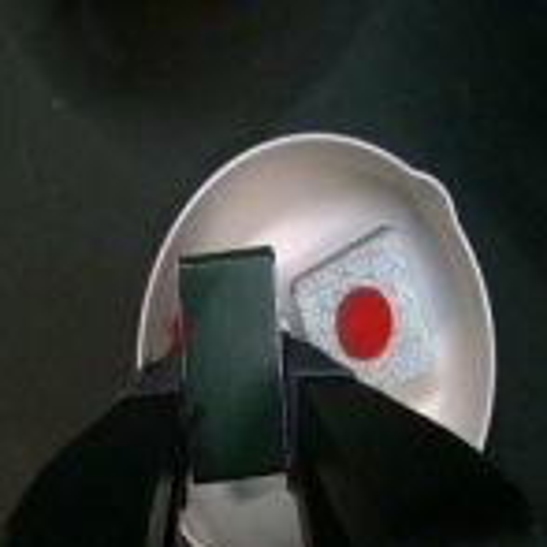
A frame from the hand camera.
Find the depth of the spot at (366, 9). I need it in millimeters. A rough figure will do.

211 millimetres

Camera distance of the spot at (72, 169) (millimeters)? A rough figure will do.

214 millimetres

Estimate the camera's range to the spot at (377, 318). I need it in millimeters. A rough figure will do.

193 millimetres

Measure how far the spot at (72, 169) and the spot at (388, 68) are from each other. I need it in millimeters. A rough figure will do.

118 millimetres

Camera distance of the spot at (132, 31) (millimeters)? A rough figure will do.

214 millimetres

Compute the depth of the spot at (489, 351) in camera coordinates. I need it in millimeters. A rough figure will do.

191 millimetres

